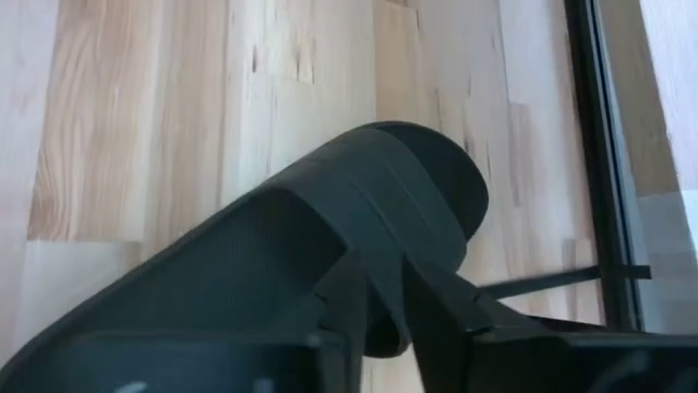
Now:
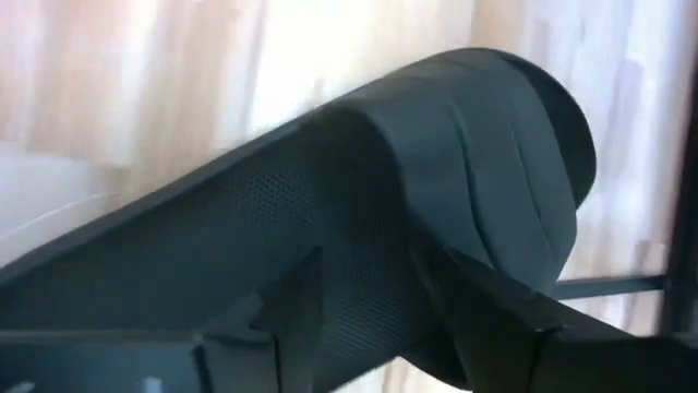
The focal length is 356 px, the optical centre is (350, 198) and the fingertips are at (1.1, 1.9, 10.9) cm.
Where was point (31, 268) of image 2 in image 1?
[90, 305]
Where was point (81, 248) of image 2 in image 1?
[121, 290]
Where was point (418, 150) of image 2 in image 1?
[335, 208]
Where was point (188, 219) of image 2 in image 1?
[184, 264]
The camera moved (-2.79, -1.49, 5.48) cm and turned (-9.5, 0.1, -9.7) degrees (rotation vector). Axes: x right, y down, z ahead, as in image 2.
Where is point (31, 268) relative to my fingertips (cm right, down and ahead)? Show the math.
Same point in image 1: (90, 305)
Lens distortion: small
With the camera's turn undone = (90, 305) rotated by (9.5, -0.1, 9.7) degrees = (86, 200)
Parallax in y = 200 − 268 = -68 px
Pixels from centre = 200 − 198 = 2 px
Depth = (focal length × move down − pixels from centre × move ahead) / parallax = (356 × (-1.49) − 2 × 5.48) / (-68) = (-530.44 − 10.96) / (-68) = -541.4 / (-68) = 8.0 cm
Right of the camera = (x − centre x) × depth / focal length = (31 − 350) × 8.0 / 356 = -7.2 cm
Down from the camera = (y − centre y) × depth / focal length = (268 − 198) × 8.0 / 356 = 1.6 cm
From the fingertips = (right, down, depth) − fingertips = (-7.2, 1.6, 8.0) − (1.1, 1.9, 10.9) = (-8.3, -0.3, -2.9) cm
If I closed now, would that point be between the fingertips? no
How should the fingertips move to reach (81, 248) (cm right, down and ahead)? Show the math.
Same point in image 1: (121, 290)
Lens distortion: small
With the camera's turn undone = (121, 290) rotated by (9.5, -0.1, 9.7) degrees = (118, 191)
Parallax in y = 191 − 248 = -57 px
Pixels from centre = 191 − 198 = -7 px
Depth = (focal length × move down − pixels from centre × move ahead) / parallax = (356 × (-1.49) − (-7) × 5.48) / (-57) = (-530.44 − (-38.36)) / (-57) = -492.08 / (-57) = 8.6 cm
Right of the camera = (x − centre x) × depth / focal length = (81 − 350) × 8.6 / 356 = -6.5 cm
Down from the camera = (y − centre y) × depth / focal length = (248 − 198) × 8.6 / 356 = 1.2 cm
From the fingertips = (right, down, depth) − fingertips = (-6.5, 1.2, 8.6) − (1.1, 1.9, 10.9) = (-7.6, -0.7, -2.3) cm
If I closed now, would that point be between the fingertips? no
